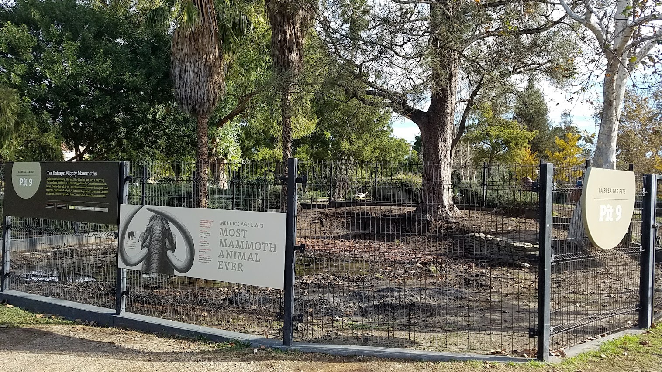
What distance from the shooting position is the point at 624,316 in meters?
6.15

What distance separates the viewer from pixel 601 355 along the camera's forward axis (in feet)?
15.6

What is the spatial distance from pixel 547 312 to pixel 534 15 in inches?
388

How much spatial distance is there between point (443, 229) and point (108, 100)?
14831mm

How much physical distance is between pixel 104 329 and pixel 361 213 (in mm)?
3858

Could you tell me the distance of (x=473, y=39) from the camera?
11.1 metres

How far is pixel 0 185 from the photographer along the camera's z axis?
773 cm

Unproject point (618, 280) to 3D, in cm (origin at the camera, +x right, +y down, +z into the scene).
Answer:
(547, 180, 833)

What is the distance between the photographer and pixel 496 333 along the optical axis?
5.62 meters

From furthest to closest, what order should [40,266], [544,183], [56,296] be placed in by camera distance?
[40,266], [56,296], [544,183]

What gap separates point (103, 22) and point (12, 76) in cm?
424

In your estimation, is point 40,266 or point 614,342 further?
point 40,266

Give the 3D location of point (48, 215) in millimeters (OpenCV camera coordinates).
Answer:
(-4292, 451, 6672)

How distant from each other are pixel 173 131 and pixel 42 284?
43.8 feet

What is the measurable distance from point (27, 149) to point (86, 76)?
11.2 feet

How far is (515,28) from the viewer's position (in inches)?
390

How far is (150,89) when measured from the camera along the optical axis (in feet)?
57.6

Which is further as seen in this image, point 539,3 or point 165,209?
point 539,3

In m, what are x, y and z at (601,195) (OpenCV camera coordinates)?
(3.20, 0.11, 5.19)

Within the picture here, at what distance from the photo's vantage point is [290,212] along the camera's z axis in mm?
4922

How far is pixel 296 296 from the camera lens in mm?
7238

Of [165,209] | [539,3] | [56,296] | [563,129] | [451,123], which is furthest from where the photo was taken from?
[563,129]

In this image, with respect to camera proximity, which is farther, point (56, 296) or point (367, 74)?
point (367, 74)
